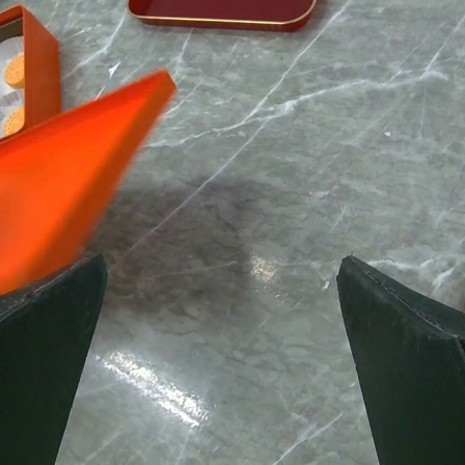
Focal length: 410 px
**Question:** To put the orange lid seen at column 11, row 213 dead centre, is aiming the camera a bit more to the right the correct fix?
**Answer:** no

**Question:** Does the orange lid fall inside the left half of the frame?
**Answer:** yes

